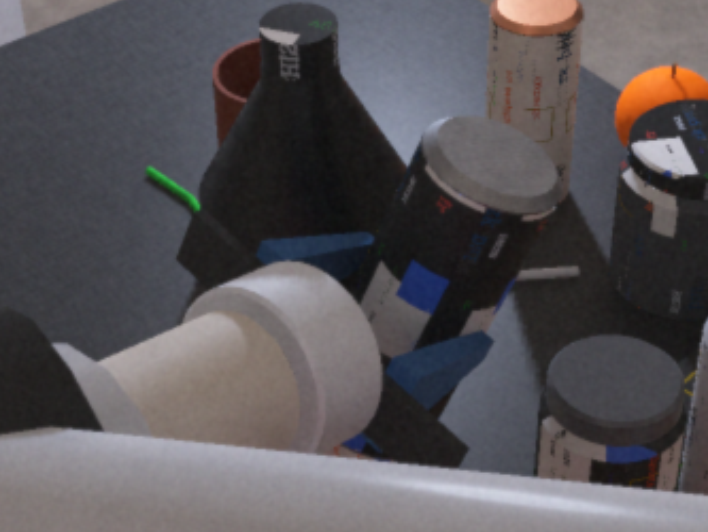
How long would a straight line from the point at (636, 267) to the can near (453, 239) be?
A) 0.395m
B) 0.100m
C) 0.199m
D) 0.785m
A) 0.395m
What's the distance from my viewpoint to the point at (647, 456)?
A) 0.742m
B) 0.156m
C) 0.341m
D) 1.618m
A) 0.742m
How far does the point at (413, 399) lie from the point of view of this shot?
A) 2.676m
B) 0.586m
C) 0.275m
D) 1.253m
B) 0.586m
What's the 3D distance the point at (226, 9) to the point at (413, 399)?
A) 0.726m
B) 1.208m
A) 0.726m
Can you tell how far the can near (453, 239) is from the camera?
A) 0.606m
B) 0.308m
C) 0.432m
A) 0.606m
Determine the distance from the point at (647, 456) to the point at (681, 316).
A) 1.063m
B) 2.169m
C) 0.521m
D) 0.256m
D) 0.256m
